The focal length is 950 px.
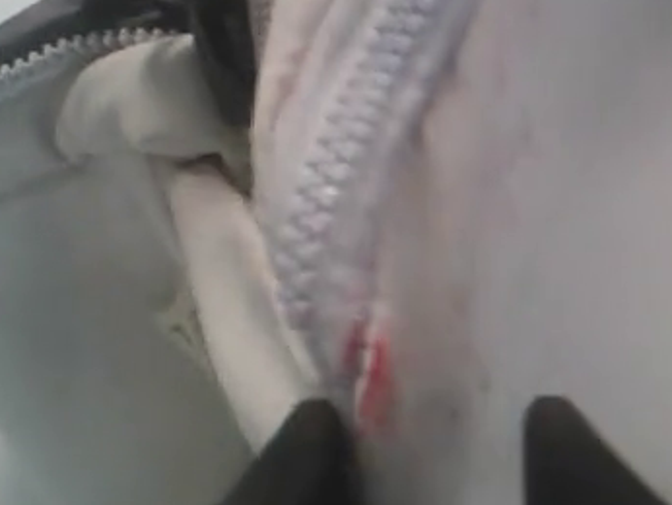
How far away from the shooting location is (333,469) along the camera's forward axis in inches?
4.19

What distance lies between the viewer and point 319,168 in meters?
0.109

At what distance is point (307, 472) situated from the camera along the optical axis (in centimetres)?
9.9

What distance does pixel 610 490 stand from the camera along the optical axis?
3.56 inches

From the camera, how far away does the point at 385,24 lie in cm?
11.3

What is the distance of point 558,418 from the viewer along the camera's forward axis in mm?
108

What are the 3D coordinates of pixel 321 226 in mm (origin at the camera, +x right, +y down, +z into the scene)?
(-2, -3, 108)

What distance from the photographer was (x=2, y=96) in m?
0.159

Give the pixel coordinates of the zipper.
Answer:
(375, 70)

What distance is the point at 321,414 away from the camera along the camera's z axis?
4.44 inches

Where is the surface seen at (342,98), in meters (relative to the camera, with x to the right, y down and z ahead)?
(0.001, -0.018, 0.111)
